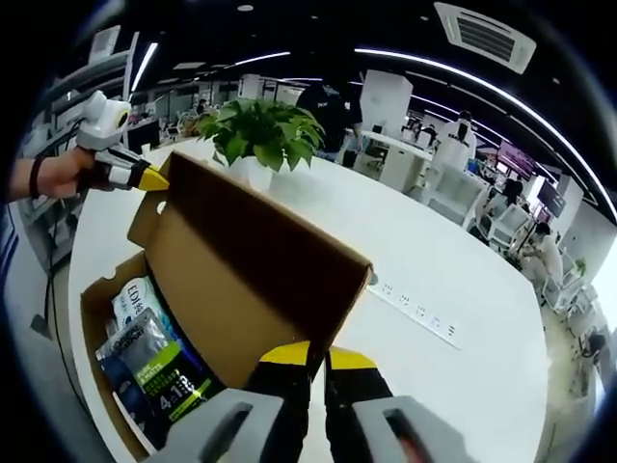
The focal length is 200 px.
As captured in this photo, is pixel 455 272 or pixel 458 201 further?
pixel 458 201

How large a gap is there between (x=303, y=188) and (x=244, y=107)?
352mm

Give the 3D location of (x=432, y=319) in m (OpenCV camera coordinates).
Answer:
(0.231, 0.144, 0.343)

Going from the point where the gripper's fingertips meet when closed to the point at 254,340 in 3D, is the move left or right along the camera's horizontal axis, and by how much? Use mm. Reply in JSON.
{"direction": "left", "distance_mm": 59}

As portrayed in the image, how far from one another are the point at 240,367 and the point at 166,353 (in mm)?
116

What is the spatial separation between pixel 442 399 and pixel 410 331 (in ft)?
0.484

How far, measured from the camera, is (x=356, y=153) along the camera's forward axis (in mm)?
3530

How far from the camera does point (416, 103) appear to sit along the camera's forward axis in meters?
4.285

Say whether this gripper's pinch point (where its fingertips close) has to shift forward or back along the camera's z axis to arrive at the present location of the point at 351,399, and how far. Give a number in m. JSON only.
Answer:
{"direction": "back", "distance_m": 0.071}

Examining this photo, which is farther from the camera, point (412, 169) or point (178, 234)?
point (412, 169)

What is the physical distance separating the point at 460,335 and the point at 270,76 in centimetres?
699.3

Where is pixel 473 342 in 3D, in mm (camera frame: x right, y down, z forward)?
(333, 202, 301)

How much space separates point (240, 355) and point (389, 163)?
3152mm

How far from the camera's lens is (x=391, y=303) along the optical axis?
1.195 feet

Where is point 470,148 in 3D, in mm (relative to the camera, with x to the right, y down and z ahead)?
(1777, -1153, 1633)

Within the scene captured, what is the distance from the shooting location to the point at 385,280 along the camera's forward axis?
40.8cm

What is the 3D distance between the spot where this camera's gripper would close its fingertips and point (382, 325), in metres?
0.233

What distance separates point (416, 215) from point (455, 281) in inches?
13.10

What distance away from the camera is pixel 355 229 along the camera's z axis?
0.541 m

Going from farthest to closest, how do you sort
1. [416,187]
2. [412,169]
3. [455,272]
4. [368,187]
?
[416,187] > [412,169] > [368,187] > [455,272]

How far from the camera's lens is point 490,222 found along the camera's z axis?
1.760m

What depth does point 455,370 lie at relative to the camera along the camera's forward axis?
0.835 ft

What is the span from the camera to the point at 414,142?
413.2 centimetres

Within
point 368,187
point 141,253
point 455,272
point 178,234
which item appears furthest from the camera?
point 368,187

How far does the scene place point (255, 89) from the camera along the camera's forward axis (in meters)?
4.654

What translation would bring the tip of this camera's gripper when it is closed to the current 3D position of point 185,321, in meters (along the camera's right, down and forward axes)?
(-0.142, 0.018, 0.035)

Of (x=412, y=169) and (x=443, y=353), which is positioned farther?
(x=412, y=169)
